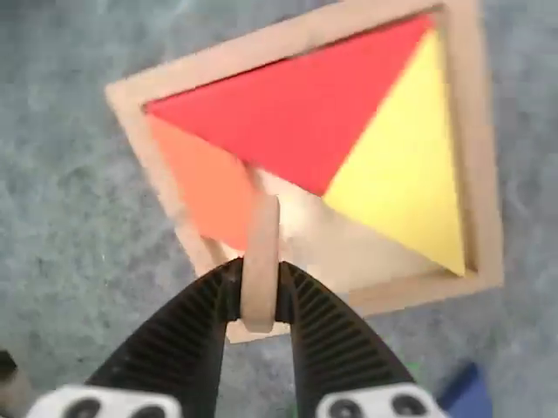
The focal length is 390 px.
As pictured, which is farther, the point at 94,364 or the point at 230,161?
the point at 94,364

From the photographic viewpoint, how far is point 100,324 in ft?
0.625

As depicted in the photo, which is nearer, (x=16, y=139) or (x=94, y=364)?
(x=16, y=139)

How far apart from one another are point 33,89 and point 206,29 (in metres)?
0.066

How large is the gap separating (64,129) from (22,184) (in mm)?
31

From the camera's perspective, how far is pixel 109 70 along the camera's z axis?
14.0 cm

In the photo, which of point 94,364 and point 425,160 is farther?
point 94,364

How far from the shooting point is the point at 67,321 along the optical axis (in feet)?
0.621

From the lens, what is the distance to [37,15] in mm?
132

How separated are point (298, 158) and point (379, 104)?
0.111 ft

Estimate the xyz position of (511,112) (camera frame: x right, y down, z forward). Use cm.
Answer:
(9.0, -3.5, 15.1)

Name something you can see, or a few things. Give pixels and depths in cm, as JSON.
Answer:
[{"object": "red triangle", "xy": [305, 112], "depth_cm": 13.8}, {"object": "tray", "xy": [132, 98], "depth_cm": 13.7}, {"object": "yellow triangle", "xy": [410, 182], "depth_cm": 15.2}]

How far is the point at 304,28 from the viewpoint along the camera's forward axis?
12.8cm

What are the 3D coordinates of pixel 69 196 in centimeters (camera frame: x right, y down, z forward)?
(-8.3, -0.3, 16.1)

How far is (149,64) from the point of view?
140 millimetres

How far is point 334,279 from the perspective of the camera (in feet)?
0.582

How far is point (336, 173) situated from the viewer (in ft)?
0.486

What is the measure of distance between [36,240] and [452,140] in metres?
0.173
